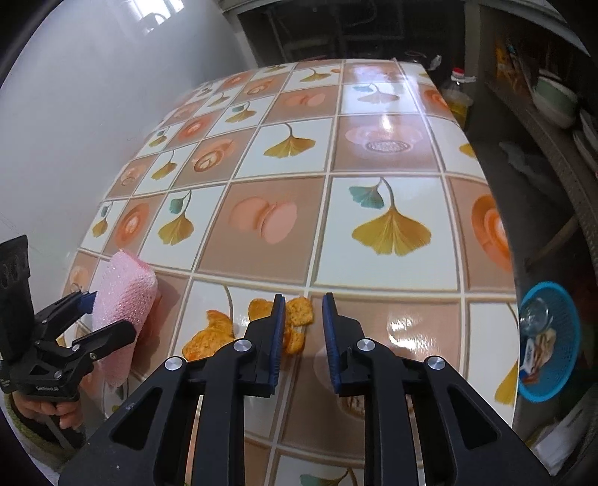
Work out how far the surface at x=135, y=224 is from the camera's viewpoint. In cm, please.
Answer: 22.5 centimetres
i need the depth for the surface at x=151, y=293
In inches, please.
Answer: 5.2 inches
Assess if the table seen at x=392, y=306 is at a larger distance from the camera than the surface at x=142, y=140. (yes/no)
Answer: no
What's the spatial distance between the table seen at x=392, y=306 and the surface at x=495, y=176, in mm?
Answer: 898 millimetres
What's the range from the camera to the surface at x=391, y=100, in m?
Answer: 0.216 metres
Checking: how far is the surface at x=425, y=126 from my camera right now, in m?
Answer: 0.181 metres
